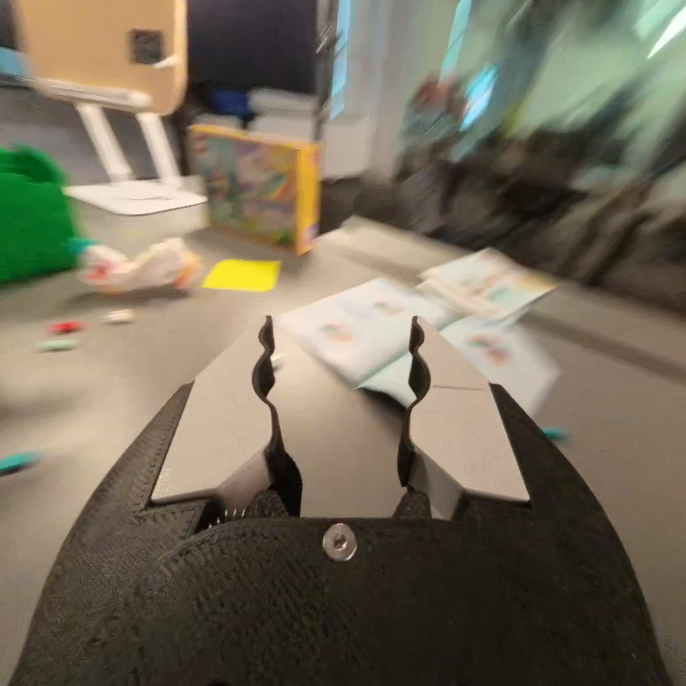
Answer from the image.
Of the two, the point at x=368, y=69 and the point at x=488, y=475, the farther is the point at x=368, y=69.
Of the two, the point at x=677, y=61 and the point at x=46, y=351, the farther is the point at x=677, y=61.
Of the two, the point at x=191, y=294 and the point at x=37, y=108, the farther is the point at x=37, y=108.
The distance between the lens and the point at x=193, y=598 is 4.4 cm.
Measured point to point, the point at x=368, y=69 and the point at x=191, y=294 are 543.0 cm apart.
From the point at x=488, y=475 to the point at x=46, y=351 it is 32.7 cm.
